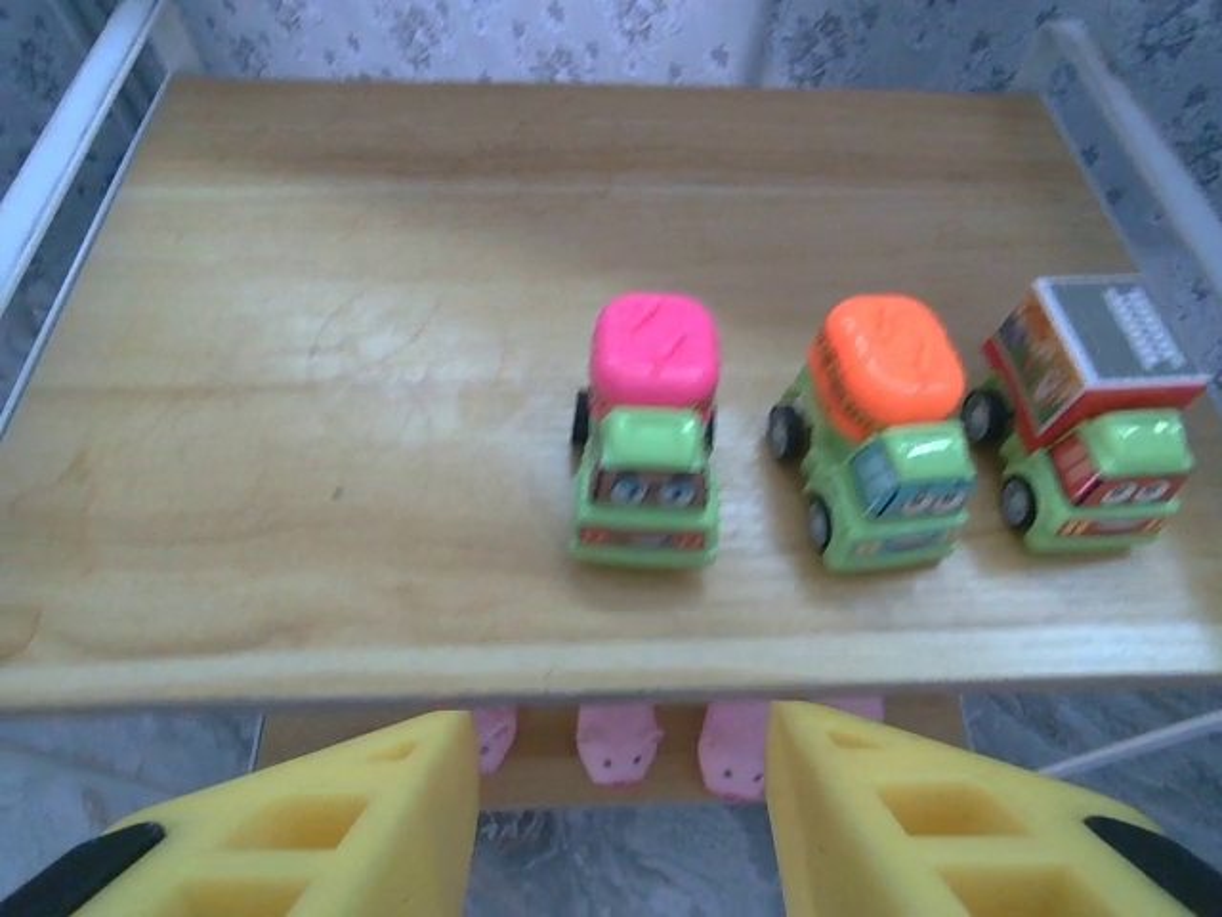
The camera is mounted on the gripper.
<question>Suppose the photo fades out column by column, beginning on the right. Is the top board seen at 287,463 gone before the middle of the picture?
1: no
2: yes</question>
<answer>1</answer>
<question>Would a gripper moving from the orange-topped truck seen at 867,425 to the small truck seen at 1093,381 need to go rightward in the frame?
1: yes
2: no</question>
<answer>1</answer>
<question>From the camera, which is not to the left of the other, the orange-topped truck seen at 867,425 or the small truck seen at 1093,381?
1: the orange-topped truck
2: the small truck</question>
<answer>2</answer>
